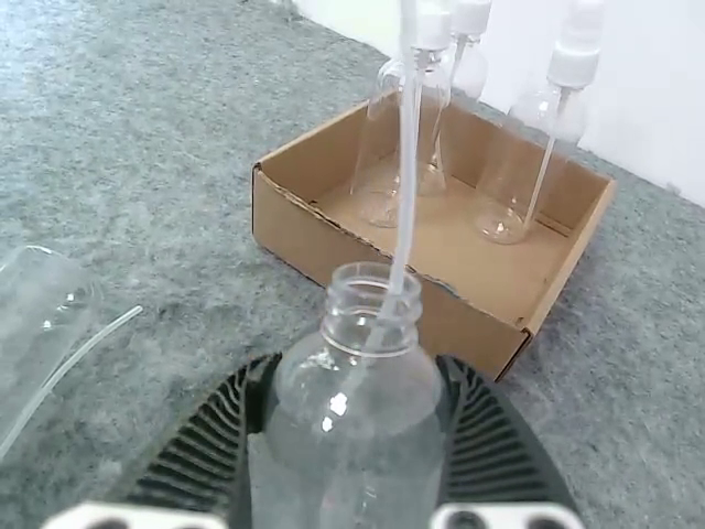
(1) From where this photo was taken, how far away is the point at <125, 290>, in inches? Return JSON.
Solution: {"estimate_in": 10}
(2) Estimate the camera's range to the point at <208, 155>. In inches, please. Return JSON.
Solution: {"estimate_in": 14}
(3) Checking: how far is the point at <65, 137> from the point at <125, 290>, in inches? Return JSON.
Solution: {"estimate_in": 6}
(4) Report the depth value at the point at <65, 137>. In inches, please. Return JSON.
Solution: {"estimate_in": 14}
